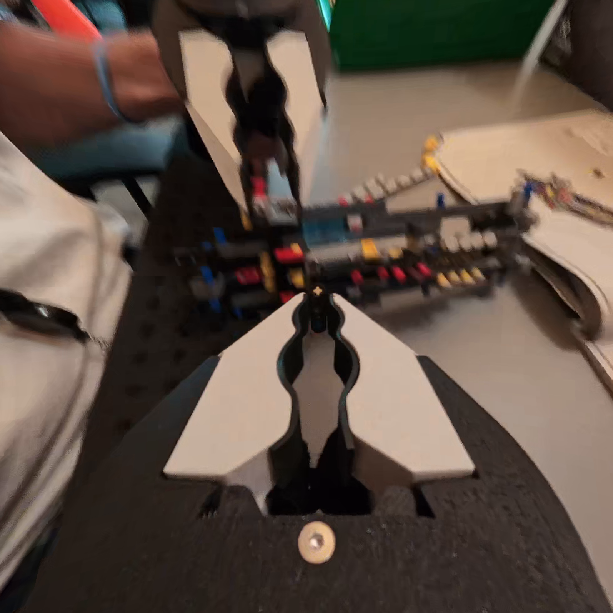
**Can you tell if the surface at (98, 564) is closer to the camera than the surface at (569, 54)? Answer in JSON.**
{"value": true}

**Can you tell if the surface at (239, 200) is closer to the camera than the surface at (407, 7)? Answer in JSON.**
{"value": true}

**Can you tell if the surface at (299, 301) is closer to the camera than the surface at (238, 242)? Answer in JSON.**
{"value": true}

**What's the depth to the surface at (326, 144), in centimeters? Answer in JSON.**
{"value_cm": 35.8}

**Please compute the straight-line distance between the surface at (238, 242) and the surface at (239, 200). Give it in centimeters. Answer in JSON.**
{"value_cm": 2.1}

